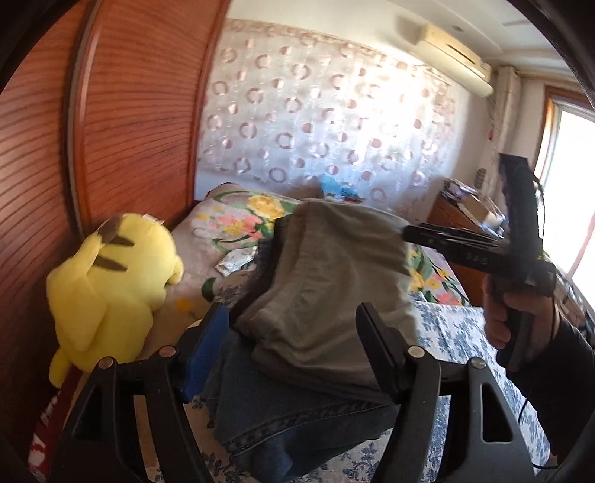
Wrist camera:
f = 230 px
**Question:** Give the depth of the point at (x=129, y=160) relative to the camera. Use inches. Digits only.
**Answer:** 20.7

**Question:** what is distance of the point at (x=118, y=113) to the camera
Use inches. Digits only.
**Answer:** 15.6

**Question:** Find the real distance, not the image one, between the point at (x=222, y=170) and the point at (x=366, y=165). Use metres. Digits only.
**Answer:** 1.283

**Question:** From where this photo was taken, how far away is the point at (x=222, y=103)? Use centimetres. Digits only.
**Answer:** 159.3

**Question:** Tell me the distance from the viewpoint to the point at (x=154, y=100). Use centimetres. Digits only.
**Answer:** 52.8

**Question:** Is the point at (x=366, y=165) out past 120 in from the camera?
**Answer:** no

